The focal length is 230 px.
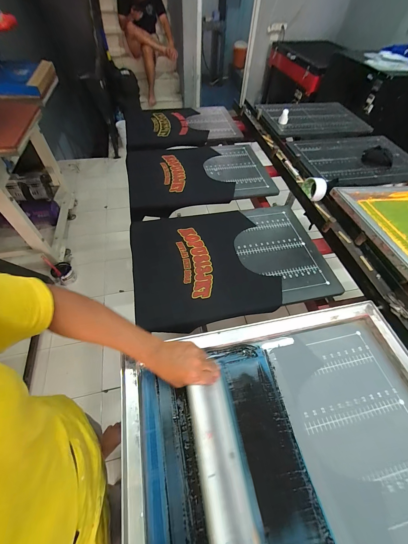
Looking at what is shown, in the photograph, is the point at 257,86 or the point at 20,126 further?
the point at 257,86

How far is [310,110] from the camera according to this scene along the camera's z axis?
4.170ft

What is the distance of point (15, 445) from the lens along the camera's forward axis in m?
0.22

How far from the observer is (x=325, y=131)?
3.832 ft

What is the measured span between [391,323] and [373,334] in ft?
0.20

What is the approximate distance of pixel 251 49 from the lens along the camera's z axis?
6.306 ft

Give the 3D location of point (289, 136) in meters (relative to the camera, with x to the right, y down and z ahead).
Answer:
(0.447, -0.711, 1.183)

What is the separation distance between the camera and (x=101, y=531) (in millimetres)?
392

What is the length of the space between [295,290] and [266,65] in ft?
8.08

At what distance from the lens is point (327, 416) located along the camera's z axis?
18.78 inches

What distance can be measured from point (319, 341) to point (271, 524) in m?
0.36

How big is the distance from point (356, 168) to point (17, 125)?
1.55 metres

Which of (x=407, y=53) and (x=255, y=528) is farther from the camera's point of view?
(x=407, y=53)

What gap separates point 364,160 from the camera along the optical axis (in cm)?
100.4

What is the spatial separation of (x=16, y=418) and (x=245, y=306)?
0.49 meters

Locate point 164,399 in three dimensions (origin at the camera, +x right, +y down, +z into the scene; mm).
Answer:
(-84, 269, 478)

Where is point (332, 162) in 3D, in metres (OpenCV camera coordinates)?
(0.568, -0.485, 0.999)

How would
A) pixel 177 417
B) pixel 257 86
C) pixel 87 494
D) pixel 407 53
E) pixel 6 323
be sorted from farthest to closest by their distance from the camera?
pixel 257 86, pixel 407 53, pixel 177 417, pixel 87 494, pixel 6 323

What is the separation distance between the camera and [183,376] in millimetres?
402

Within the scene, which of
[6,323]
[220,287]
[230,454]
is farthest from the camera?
[220,287]

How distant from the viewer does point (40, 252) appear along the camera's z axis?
1.43m

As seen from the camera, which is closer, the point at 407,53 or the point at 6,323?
the point at 6,323

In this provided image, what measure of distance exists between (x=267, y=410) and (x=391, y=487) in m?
0.24
